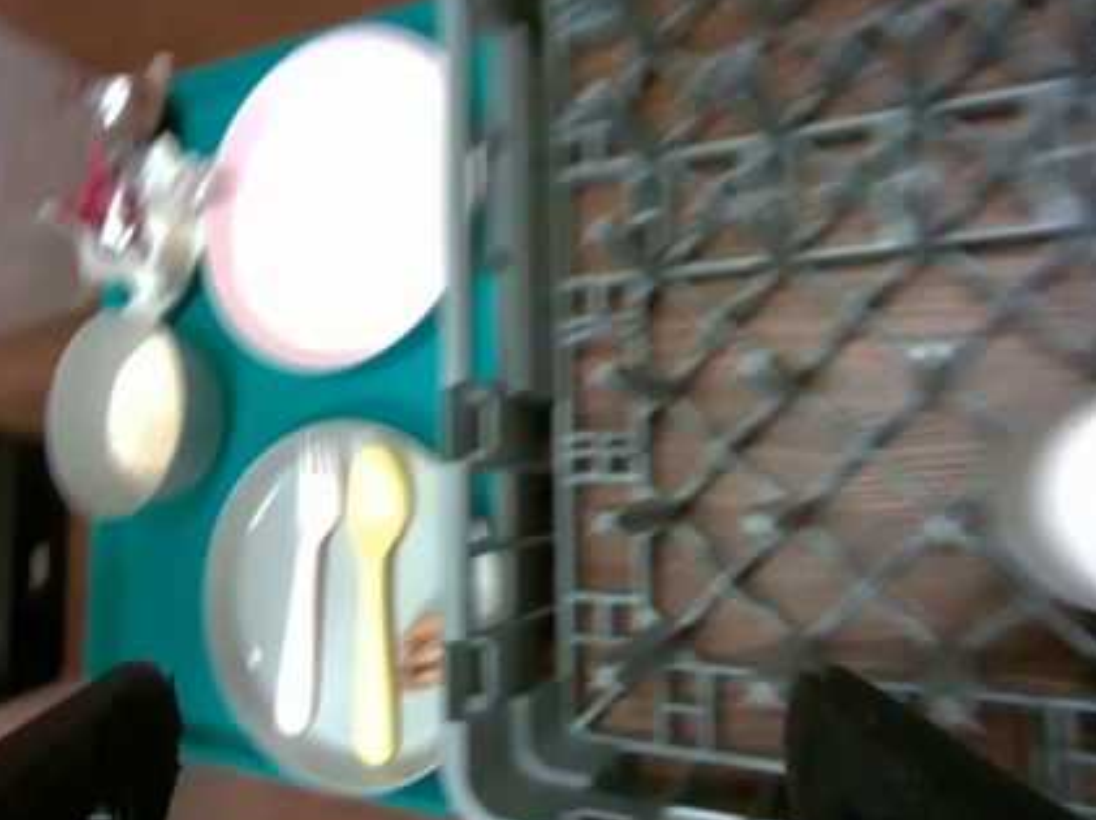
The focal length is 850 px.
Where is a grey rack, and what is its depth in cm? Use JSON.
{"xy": [907, 167], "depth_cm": 33.1}
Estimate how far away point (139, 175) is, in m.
0.511
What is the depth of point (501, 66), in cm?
35.9
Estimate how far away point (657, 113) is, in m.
0.385
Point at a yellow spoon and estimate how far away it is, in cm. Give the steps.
Location: (378, 493)
Endpoints: (363, 761), (381, 443)
Size in pixels = √((381 - 363)² + (761 - 443)²) = 319 px
True size ≈ 16.4 cm
Distance from the camera = focal length · true size / size in pixels = 850 · 16.4 / 319 = 43.7 cm
